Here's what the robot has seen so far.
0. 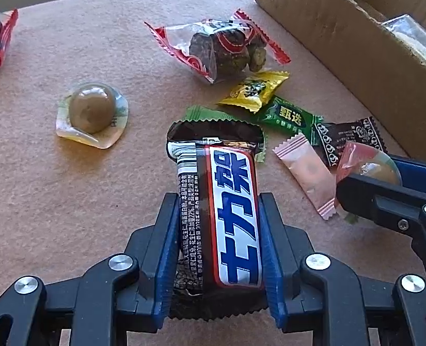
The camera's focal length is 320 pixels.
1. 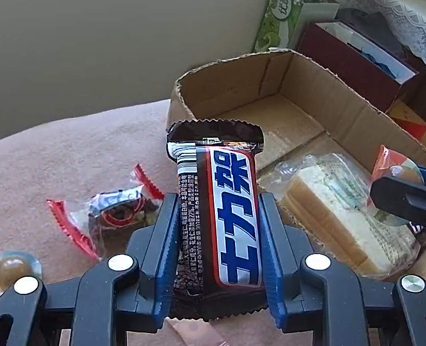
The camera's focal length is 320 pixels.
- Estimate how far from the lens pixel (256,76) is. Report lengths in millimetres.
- ~326 millimetres
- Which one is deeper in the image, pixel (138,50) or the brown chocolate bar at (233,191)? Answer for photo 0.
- pixel (138,50)
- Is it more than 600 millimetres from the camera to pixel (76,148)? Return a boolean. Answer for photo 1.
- false
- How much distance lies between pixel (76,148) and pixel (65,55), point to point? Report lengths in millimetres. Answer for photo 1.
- ~445 millimetres
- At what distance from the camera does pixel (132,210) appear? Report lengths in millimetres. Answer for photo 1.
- ~208 millimetres
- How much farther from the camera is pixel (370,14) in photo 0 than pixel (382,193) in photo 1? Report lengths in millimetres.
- 149 millimetres
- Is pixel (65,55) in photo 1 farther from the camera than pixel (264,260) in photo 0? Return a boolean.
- true
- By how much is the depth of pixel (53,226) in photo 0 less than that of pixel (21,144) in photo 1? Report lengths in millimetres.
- 118 millimetres
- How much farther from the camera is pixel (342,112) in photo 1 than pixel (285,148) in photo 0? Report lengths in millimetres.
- 141 millimetres
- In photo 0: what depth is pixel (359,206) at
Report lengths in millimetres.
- ~132 millimetres
